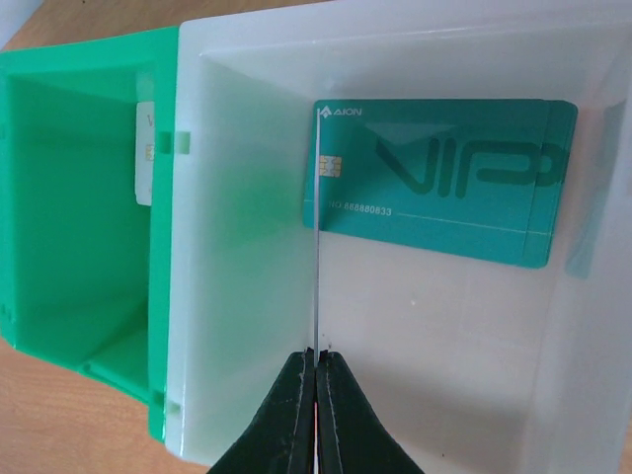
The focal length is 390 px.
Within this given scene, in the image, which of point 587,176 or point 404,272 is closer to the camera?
point 587,176

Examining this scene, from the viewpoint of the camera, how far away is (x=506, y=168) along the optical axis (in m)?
0.13

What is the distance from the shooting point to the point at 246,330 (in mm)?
150

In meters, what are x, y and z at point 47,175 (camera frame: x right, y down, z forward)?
(-0.131, -0.029, 0.190)

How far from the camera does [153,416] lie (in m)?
0.14

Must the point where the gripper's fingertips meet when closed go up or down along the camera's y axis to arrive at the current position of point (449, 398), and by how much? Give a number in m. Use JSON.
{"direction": "down", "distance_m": 0.035}

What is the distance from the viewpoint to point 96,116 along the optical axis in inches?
8.03

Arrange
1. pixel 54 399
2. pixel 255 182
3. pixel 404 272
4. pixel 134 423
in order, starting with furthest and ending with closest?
pixel 54 399 > pixel 134 423 > pixel 404 272 > pixel 255 182

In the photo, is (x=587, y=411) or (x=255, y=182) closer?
(x=587, y=411)

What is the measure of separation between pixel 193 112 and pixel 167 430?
0.11 meters

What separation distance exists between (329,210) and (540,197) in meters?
0.08

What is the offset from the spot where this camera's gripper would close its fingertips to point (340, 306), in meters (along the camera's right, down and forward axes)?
(0.012, 0.000, 0.087)

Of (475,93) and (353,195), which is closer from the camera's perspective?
(475,93)

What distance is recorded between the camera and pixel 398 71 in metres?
0.11

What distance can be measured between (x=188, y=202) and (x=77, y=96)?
0.13 m

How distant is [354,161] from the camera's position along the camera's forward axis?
0.498 feet

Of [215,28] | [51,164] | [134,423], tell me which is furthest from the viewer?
[134,423]

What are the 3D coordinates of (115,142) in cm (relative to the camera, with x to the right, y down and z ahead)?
(-11.1, -5.1, 21.6)

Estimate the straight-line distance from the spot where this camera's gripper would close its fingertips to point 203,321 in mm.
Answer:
50

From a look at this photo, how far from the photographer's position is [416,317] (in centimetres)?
16.5

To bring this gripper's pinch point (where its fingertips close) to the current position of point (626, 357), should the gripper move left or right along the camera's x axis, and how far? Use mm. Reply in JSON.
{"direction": "right", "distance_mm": 56}

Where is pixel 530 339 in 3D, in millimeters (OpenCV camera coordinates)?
(80, 39, 142)

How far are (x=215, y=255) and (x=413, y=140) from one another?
8.0 cm

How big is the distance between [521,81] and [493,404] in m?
0.12

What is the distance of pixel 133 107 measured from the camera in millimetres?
221

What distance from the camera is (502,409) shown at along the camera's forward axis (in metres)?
0.15
